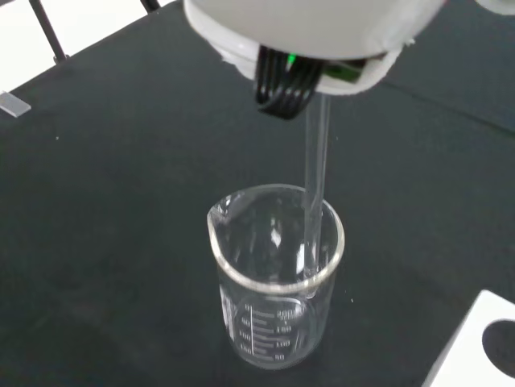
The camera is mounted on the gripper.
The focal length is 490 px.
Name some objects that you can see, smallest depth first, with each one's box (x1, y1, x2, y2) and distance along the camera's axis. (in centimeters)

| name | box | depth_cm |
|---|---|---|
| white block with hole | [422, 290, 515, 387] | 21.4 |
| clear glass beaker | [208, 185, 344, 369] | 24.7 |

